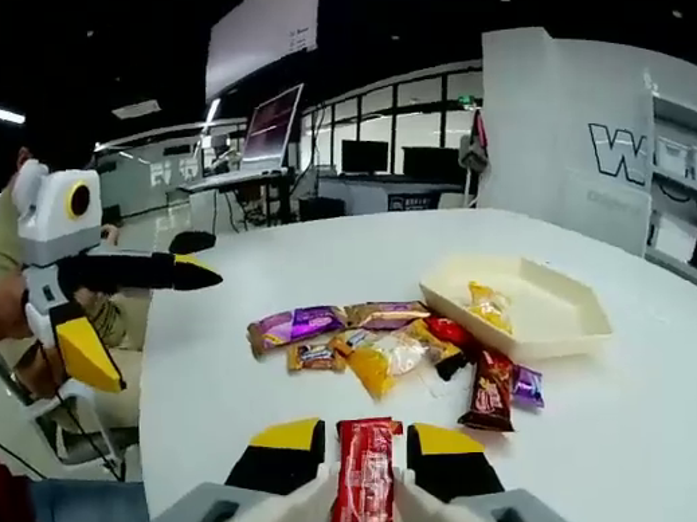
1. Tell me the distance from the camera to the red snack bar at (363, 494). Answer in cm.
8.4 cm
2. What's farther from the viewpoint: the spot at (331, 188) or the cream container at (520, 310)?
the spot at (331, 188)
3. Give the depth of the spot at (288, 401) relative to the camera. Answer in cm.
16.4 cm
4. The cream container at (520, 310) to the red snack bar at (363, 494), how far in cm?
25.8 cm
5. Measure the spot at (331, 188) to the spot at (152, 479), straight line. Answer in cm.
283.3 cm
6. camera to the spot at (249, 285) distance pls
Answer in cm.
33.8 cm
